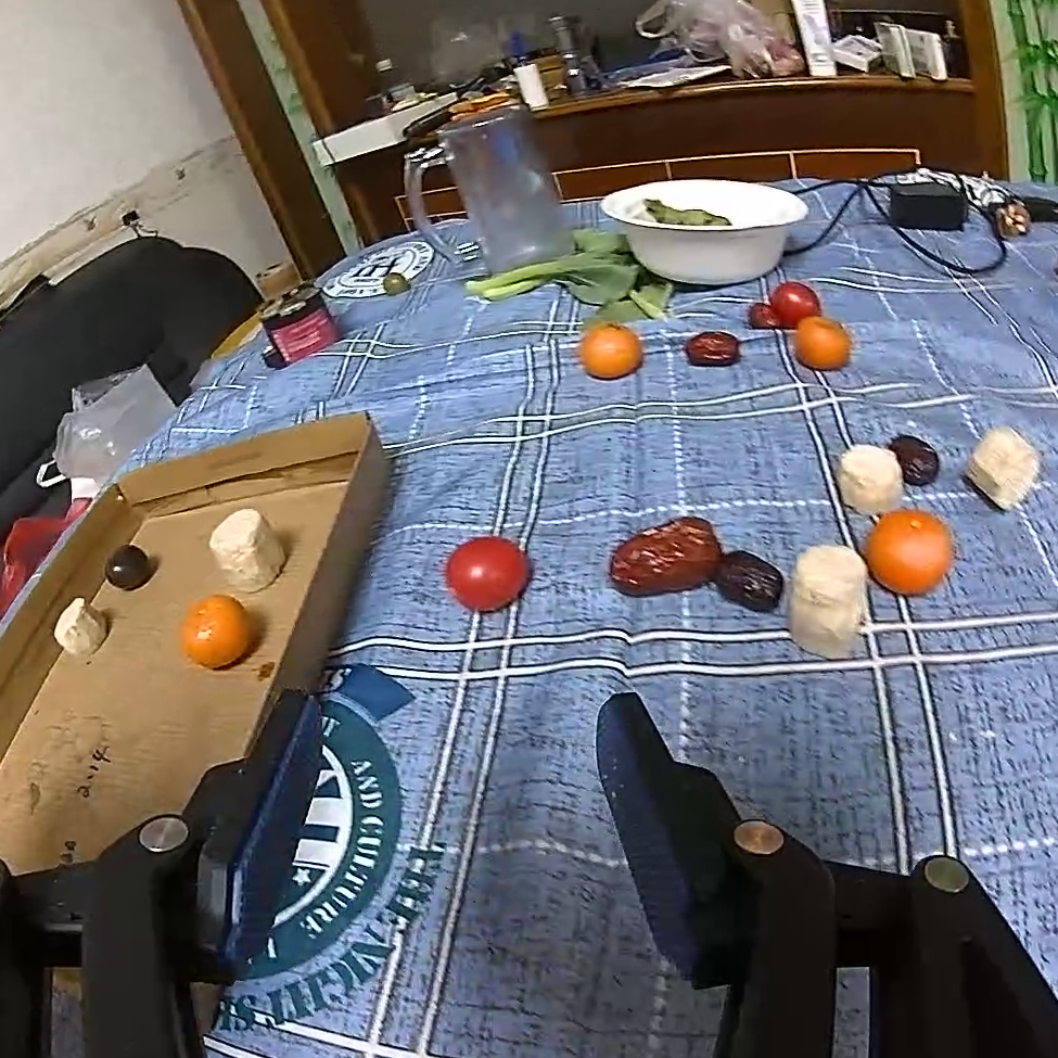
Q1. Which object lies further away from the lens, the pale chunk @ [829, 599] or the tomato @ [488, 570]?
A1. the tomato

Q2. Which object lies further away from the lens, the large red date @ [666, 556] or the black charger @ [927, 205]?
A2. the black charger

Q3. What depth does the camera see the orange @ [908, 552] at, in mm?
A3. 194 millimetres

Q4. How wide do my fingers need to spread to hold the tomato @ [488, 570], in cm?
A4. 3.5 centimetres

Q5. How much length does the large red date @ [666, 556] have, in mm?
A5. 43 millimetres

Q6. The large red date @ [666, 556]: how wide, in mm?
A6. 25 millimetres

